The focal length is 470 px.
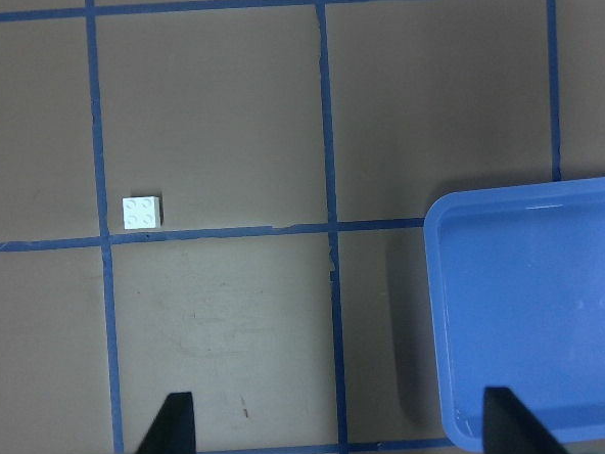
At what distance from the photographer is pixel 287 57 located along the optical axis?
0.50 meters

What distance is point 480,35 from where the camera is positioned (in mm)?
500

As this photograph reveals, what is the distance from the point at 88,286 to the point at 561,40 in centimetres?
56.3

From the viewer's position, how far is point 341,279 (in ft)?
1.65

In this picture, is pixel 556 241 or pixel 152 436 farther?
pixel 556 241

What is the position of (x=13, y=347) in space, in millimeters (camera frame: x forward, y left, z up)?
(501, 308, -128)

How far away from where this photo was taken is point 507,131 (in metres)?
0.50

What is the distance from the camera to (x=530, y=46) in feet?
1.64

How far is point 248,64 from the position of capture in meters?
0.50

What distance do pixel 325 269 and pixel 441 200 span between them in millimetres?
138

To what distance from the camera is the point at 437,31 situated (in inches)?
19.67

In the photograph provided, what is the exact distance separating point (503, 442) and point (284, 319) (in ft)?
1.25

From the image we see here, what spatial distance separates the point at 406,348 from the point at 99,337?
0.33 meters

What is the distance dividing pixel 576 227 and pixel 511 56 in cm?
19.3

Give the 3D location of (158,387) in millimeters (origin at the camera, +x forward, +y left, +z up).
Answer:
(504, 154, -171)

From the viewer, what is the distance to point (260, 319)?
504 millimetres

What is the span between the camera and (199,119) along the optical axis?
498mm

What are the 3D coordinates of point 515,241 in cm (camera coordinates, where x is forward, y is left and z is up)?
(50.3, -22.5, -1.6)

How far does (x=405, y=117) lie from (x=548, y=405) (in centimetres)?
34.3

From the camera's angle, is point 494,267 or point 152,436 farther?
point 494,267

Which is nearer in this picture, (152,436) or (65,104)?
(152,436)
